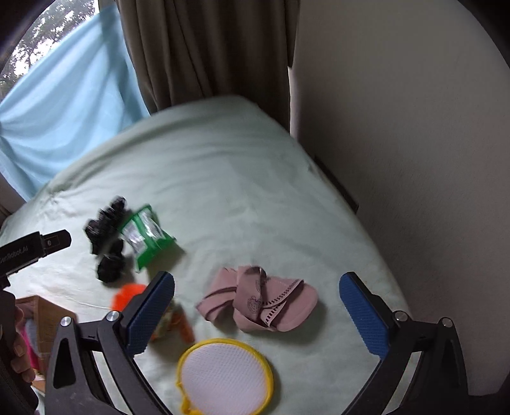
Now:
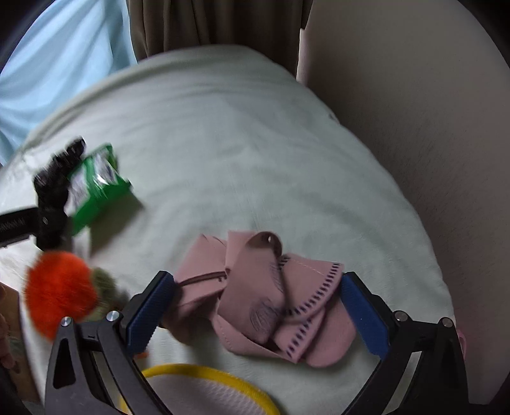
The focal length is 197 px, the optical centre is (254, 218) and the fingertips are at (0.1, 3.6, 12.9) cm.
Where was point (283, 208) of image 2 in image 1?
[270, 249]
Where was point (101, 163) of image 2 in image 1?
[149, 222]
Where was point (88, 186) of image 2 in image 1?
[144, 240]
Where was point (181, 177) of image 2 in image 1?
[207, 231]
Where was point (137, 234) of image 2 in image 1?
[183, 270]
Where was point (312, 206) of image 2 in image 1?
[288, 245]
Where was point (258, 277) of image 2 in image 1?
[250, 287]
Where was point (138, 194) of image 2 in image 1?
[180, 244]
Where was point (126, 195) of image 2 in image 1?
[172, 246]
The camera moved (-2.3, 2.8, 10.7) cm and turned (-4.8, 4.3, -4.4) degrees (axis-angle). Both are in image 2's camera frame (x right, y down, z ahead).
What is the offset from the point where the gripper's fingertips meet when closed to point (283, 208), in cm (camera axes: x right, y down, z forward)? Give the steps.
Match in image 1: (270, 249)
Lens distortion: small
Without the rotation = (270, 249) rotated by (4.8, -4.3, 4.4) degrees = (253, 233)
Parallax in x = 253 - 283 = -30 px
Pixels from centre = 253 - 254 = -1 px
Depth = (focal length * move right - pixels from centre * move ahead) / parallax = (197 * (-2.3) - (-1) * 10.7) / (-30) = (-453.1 - (-10.7)) / (-30) = -442.4 / (-30) = 14.7 cm
Right of the camera = (x - centre x) * depth / focal length = (283 - 254) * 14.7 / 197 = 2.2 cm
Down from the camera = (y - centre y) * depth / focal length = (208 - 218) * 14.7 / 197 = -0.7 cm
Offset = (right, down, depth) - fingertips = (2.2, -0.7, 14.7) - (0.1, 3.6, 12.9) = (2.1, -4.3, 1.8) cm
Between the fingers? no
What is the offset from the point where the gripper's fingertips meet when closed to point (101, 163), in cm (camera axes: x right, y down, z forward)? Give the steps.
Match in image 1: (149, 222)
Lens distortion: too large to triangulate
Estimated depth ≈ 15.5 cm
Right of the camera ≈ -16.2 cm
Down from the camera ≈ -5.8 cm
Offset = (right, down, depth) - fingertips = (-16.2, -5.8, 15.5) - (0.1, 3.6, 12.9) = (-16.3, -9.4, 2.6) cm
Between the fingers? no
